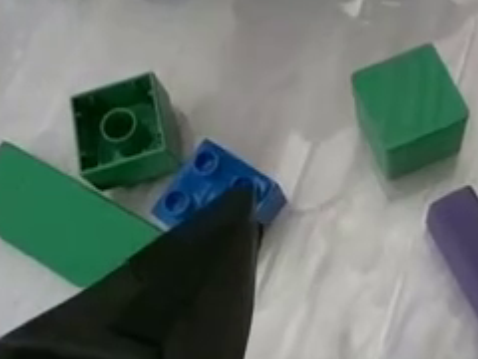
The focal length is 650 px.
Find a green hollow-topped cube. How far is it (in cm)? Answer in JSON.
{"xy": [124, 128], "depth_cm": 23.3}
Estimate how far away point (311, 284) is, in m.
0.22
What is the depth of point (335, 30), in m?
0.26
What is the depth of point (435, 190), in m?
0.23
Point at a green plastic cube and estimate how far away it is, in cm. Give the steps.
Pixel: (409, 108)
Endpoints: (389, 59), (432, 162)
Apparent span = √((432 − 389)² + (162 − 59)²) = 112 px
Real span ≈ 3.8 cm
Depth = focal length × real span ÷ apparent span = 650 × 3.8 ÷ 112 = 22.1 cm
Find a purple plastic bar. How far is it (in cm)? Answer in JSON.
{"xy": [463, 242], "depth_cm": 19.5}
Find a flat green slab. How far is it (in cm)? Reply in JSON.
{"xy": [56, 214], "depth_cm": 22.2}
